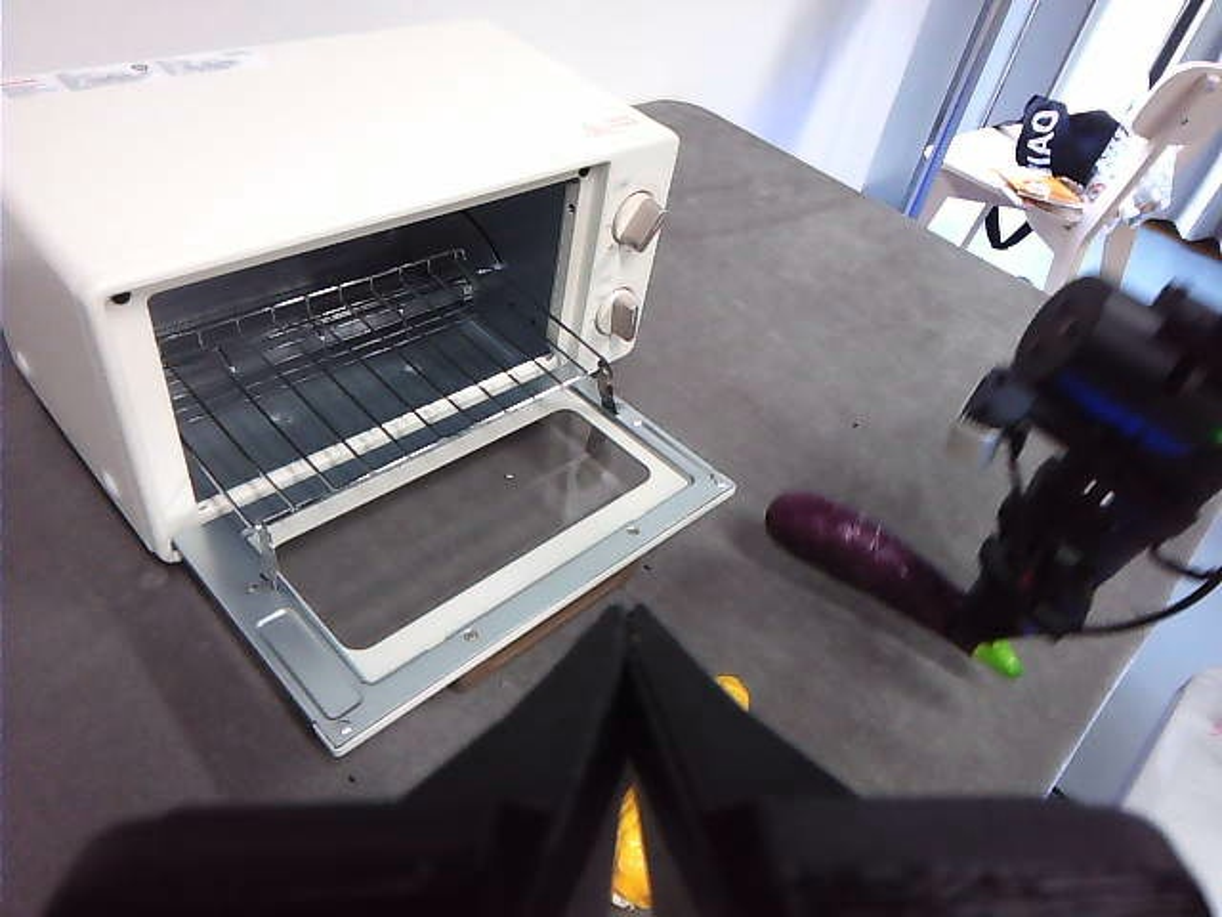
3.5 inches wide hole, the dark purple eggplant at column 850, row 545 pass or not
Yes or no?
Yes
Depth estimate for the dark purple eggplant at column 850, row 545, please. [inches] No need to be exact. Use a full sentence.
Seen from the camera, the dark purple eggplant at column 850, row 545 lies at a depth of 22 inches.
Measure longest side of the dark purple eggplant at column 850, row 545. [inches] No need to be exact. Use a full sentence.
The estimate for the length of the dark purple eggplant at column 850, row 545 is 5 inches.
